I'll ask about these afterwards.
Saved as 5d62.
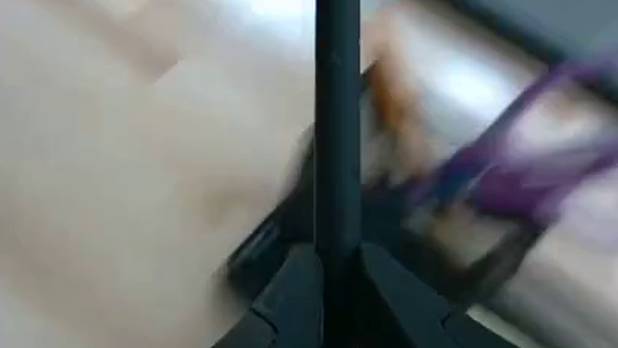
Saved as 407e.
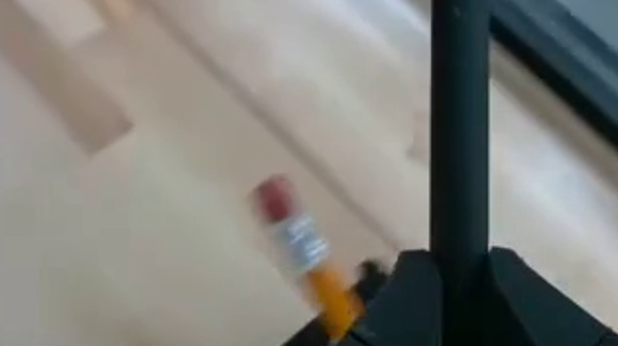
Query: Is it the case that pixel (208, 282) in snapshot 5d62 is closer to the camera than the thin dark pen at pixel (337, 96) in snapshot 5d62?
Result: No
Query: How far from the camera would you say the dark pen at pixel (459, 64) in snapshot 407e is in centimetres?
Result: 10 centimetres, roughly.
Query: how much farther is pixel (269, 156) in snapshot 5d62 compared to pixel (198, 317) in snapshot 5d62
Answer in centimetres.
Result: The gap is 6 centimetres.
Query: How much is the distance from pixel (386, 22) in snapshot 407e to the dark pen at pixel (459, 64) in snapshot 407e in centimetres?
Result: Looks like 26 centimetres.
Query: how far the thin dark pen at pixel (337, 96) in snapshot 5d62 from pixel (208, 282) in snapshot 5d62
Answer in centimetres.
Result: approx 19 centimetres
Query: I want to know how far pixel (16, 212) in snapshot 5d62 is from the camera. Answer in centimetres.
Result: Approximately 27 centimetres.
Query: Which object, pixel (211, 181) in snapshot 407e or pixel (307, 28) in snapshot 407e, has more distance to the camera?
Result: The farther one is pixel (307, 28) in snapshot 407e.
